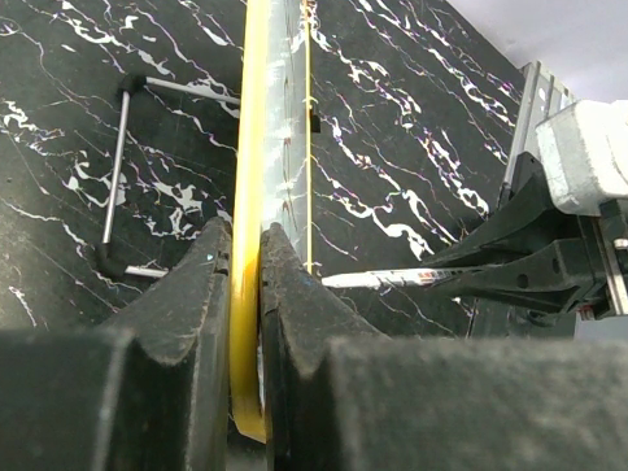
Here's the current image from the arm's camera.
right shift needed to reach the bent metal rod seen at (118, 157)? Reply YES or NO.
NO.

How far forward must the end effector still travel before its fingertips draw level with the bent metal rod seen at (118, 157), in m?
0.173 m.

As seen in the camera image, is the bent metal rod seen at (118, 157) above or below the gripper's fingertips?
Above.

